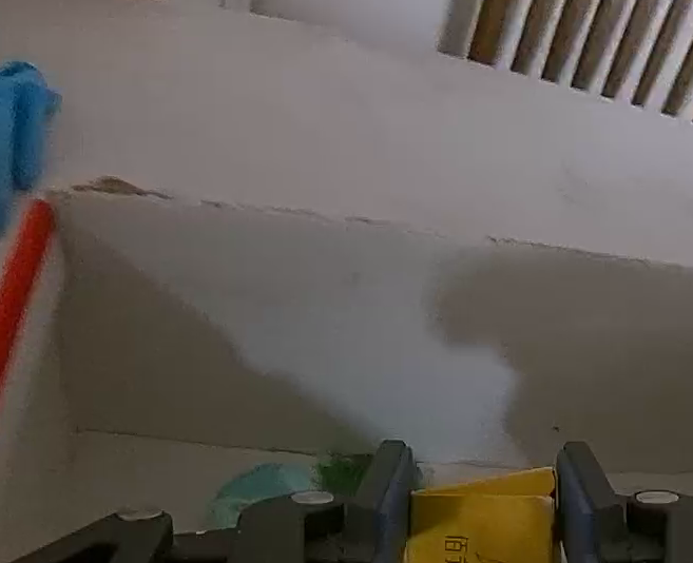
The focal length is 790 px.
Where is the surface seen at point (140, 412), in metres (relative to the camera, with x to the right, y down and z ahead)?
(-0.074, 0.046, 0.271)

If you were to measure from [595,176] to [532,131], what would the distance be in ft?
0.170

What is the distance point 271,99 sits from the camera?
1.514 ft

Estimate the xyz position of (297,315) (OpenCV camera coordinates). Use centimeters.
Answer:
(-1.5, 1.0, 24.3)

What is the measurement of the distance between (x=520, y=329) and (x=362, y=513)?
15.2 cm

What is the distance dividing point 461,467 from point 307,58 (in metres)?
0.309

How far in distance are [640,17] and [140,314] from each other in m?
1.053

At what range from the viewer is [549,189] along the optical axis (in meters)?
0.449

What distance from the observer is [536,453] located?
0.968 ft

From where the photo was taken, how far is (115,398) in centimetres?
26.5

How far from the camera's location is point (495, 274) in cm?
23.5

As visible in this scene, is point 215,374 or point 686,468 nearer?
point 215,374

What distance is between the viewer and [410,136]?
46.1 centimetres

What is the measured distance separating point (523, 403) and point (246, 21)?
14.42 inches

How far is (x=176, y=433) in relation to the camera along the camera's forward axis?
280 mm

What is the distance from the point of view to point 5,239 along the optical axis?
13.54 inches

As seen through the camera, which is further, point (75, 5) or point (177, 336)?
point (75, 5)

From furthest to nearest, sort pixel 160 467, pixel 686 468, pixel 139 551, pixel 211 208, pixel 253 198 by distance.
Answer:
1. pixel 253 198
2. pixel 686 468
3. pixel 160 467
4. pixel 211 208
5. pixel 139 551

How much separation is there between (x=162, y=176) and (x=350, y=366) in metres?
0.185

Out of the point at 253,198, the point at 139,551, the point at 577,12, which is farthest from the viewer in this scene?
the point at 577,12

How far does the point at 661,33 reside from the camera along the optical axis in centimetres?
108.0

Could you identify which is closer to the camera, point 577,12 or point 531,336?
point 531,336

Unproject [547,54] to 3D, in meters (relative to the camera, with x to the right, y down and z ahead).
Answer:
(0.295, -0.342, 1.122)
